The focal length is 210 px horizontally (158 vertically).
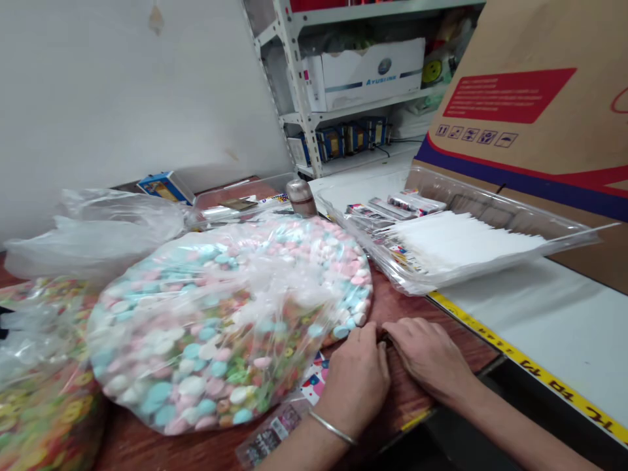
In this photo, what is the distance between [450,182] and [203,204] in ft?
2.819

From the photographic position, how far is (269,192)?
2.956 feet

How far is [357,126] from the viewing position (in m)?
1.036

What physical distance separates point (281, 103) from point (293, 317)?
44.25 inches

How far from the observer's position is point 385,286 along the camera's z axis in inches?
17.03

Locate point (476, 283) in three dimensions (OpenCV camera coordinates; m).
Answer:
(0.331, 0.130, 0.426)

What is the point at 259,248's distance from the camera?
0.447 metres

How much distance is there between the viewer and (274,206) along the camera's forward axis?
2.458 ft

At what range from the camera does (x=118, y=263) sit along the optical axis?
1.490ft

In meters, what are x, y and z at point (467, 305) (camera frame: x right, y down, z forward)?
(0.280, 0.171, 0.382)

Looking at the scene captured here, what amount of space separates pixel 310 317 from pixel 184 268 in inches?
10.73

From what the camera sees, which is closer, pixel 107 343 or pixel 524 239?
pixel 107 343

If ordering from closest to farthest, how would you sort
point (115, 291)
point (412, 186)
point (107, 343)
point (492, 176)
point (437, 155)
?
point (107, 343)
point (115, 291)
point (492, 176)
point (437, 155)
point (412, 186)

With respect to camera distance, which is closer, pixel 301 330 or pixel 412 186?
pixel 301 330

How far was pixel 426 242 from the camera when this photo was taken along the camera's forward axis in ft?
1.460

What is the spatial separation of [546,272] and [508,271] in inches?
2.19

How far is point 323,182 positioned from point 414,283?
747 mm

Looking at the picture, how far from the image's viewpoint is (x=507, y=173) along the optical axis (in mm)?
432

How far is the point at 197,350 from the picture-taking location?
1.046ft

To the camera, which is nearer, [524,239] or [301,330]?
[301,330]

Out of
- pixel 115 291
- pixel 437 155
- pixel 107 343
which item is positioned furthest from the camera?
pixel 437 155

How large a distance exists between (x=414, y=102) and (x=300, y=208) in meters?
1.088

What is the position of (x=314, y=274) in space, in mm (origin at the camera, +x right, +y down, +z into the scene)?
(1, 101, 404)
